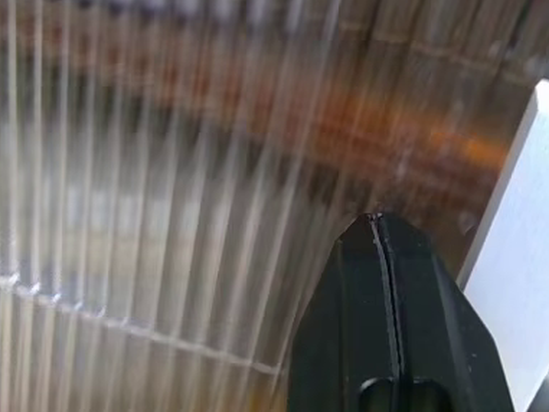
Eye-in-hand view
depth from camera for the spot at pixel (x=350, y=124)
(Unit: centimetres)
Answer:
roughly 11.0 cm
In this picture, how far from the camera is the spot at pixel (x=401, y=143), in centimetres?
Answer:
roughly 10.6 cm
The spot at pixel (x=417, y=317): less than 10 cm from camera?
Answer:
yes
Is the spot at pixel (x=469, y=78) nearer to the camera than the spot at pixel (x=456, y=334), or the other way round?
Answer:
the spot at pixel (x=456, y=334)
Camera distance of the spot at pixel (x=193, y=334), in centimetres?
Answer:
roughly 14.9 cm
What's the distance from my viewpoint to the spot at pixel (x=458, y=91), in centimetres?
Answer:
roughly 9.8 cm
